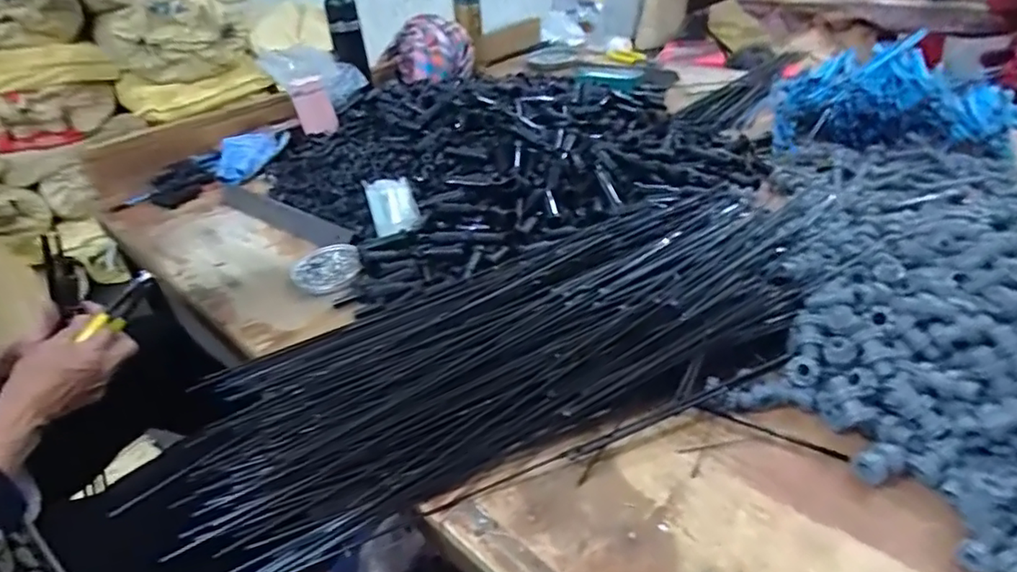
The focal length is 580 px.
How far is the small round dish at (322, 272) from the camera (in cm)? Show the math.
Edge pixels: (290, 279), (360, 260)
Real size ~ 9.4 cm
Apparent size = sqrt((360 - 290)**2 + (279 - 260)**2) = 73 px
Depth = focal length * real size / apparent size = 580 * 9.4 / 73 = 74.7 cm
